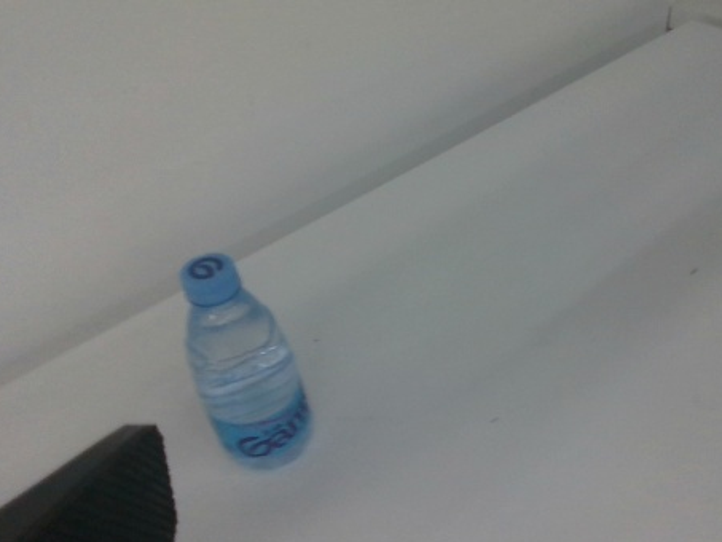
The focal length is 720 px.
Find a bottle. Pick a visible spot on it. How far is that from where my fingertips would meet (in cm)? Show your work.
Where the fingertips would meet: at (452, 464), depth ≈ 11.9 cm
Bottle: at (243, 367), depth ≈ 43.3 cm
Forward = object depth − fingertip depth = 43.3 − 11.9 = 31.4 cm
Right of the fingertips ≈ -11.6 cm
Down from the fingertips ≈ 1.7 cm
Straight-line distance = √(forward² + right² + down²) = √(31.4² + (-11.6)² + 1.7²) = 33.5 cm
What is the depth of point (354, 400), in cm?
53.5
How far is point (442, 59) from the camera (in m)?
0.763
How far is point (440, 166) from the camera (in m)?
0.737
